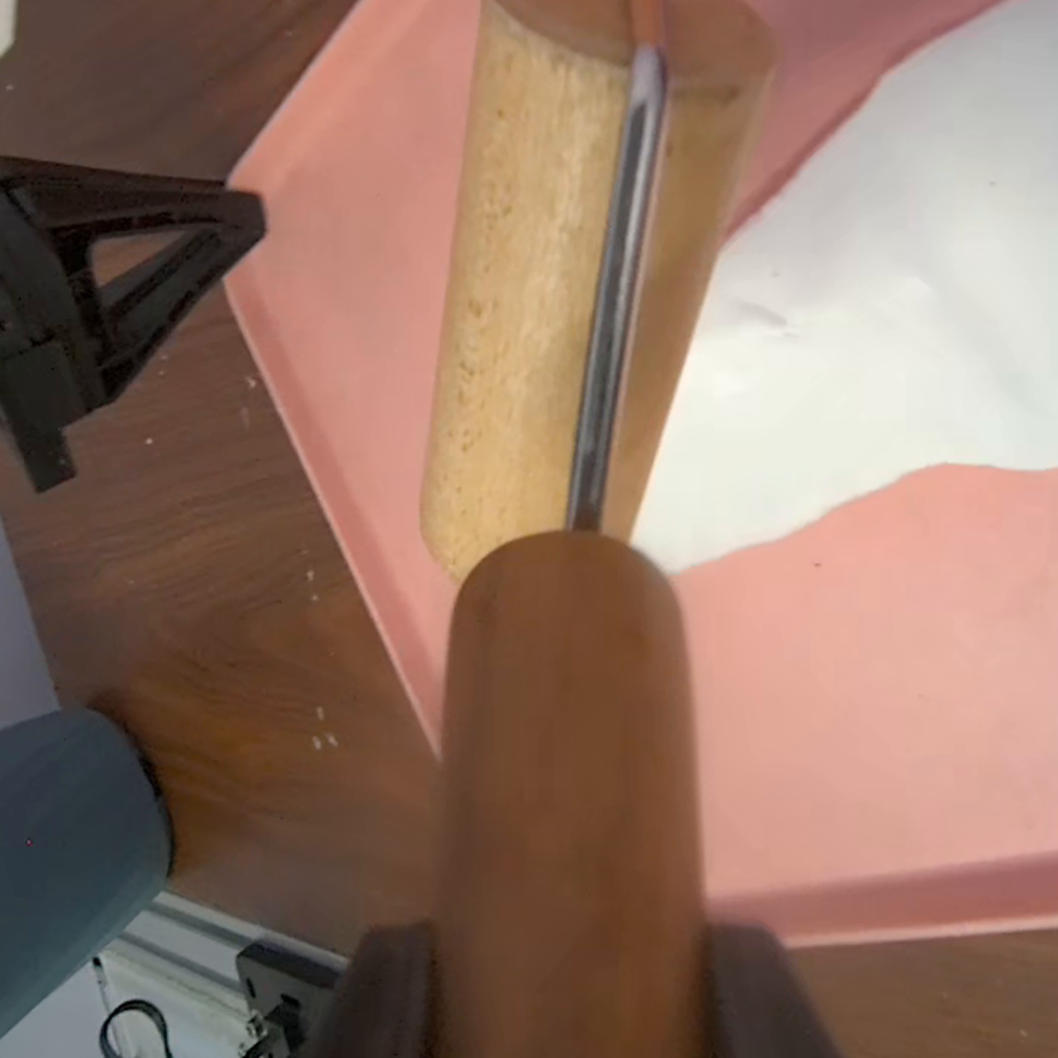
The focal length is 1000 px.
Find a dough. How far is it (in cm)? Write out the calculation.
Pixel: (1030, 240)
Edges: (897, 66), (1007, 468)
Size in pixels = sqrt((1007 - 897)^2 + (468 - 66)^2) = 417 px
Real size: about 8.3 cm
Depth = focal length * real size / size in pixels = 1000 * 8.3 / 417 = 19.9 cm
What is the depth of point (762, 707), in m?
0.270
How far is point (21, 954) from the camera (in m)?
0.484
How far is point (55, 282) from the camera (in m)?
0.289
